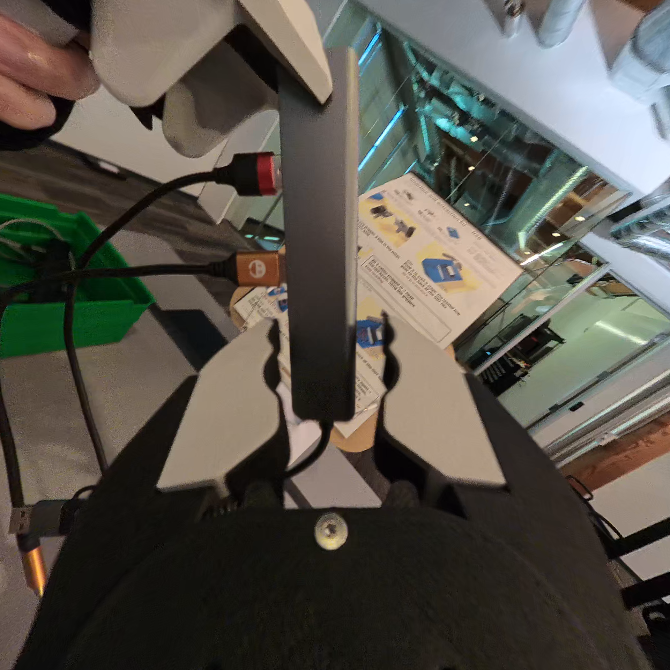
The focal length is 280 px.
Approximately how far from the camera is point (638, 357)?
309.0 cm

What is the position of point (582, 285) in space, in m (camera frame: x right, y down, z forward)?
(2.759, -0.555, 3.137)

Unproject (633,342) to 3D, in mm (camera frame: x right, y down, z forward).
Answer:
(3421, 82, 3218)

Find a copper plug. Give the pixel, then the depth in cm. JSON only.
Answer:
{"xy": [257, 268], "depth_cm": 11.6}

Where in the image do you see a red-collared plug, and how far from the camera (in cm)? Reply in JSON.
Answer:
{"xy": [261, 174], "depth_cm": 10.6}

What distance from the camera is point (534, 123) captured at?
215.0 cm

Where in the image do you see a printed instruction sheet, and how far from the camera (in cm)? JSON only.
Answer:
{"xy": [417, 272], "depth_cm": 44.7}

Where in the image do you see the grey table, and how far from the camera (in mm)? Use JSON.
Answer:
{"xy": [127, 380], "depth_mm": 415}

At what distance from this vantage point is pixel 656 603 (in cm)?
179.8

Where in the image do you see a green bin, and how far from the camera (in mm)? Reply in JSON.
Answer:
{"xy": [91, 326], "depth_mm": 378}

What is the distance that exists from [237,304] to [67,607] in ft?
1.499

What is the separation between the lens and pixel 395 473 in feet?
0.240

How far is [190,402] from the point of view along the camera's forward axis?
0.082 metres

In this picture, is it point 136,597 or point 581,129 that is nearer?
point 136,597

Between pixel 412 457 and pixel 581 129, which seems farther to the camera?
pixel 581 129

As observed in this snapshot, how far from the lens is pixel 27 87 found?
4.21 inches

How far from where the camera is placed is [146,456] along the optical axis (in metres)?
0.067

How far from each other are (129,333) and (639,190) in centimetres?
301.5

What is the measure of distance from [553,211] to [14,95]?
563.9 centimetres

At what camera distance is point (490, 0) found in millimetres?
2130

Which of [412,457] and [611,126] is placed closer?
[412,457]

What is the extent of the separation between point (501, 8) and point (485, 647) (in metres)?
3.468
